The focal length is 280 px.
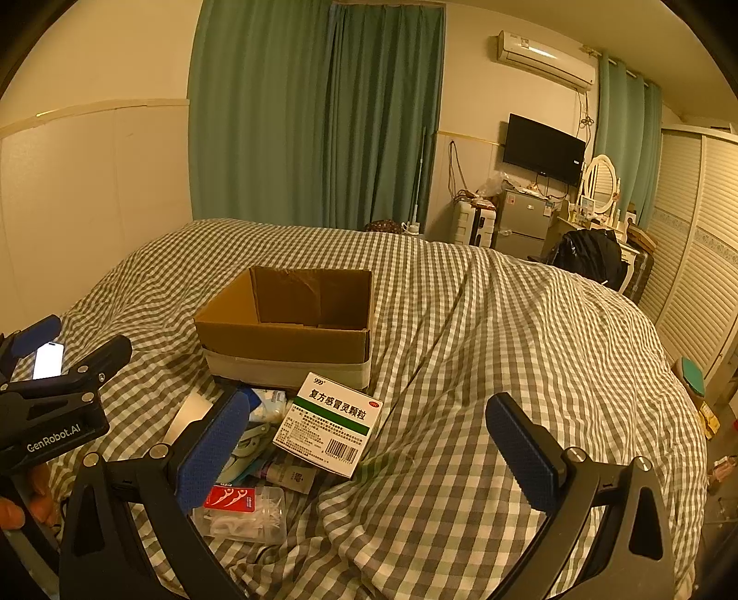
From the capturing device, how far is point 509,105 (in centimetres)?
165.9

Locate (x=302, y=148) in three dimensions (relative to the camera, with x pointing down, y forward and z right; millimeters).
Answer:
(-1144, 1752, -474)

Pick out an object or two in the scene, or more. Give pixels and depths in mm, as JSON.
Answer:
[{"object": "white-and-green medicine carton", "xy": [330, 423], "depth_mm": 232}]

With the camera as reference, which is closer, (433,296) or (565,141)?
(433,296)

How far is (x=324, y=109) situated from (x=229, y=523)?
101.33 inches

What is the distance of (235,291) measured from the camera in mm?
410

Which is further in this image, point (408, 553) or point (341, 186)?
point (341, 186)

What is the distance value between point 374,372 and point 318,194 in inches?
87.58

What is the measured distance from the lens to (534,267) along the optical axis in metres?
0.621

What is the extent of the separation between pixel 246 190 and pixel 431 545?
150.2cm

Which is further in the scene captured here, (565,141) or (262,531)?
(565,141)

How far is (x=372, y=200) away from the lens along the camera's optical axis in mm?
2420

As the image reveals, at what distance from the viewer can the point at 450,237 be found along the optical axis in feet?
6.912

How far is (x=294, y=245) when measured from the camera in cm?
75.1

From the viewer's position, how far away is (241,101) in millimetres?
973

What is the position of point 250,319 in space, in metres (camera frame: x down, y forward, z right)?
(0.018, 0.464, -0.206)

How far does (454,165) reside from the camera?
2.050m

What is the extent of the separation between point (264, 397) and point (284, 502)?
0.132 metres
